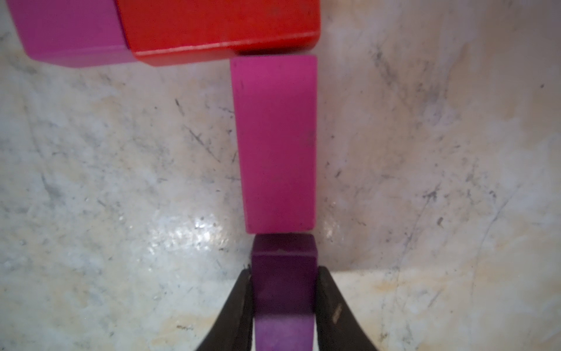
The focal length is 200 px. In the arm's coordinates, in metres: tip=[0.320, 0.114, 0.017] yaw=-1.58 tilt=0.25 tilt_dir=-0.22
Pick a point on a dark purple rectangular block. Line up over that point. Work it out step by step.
Dark purple rectangular block: at (282, 331)
Going straight down, the gripper lands at: (282, 285)
Offset right in the picture ≈ 0.000 m
Offset up in the picture ≈ -0.020 m
Picture right, in the arm's axes = (cos(yaw), sin(yaw)) = (cos(-1.58), sin(-1.58)) = (-0.009, -1.000)
Picture up, in the arm's axes = (-sin(yaw), cos(yaw)) = (1.000, -0.009)
Move = offset right × picture right + offset up × picture up = 0.000 × (-0.009, -1.000) + (-0.020) × (1.000, -0.009) = (-0.020, 0.000) m
Target = tip + move = (0.320, 0.114) + (-0.020, 0.000) = (0.300, 0.114) m
Distance to move = √((-0.020)² + 0.000²) = 0.02000 m
Lined up to begin with (within 0.02 m)? 0.02000 ≥ 0.02, so no
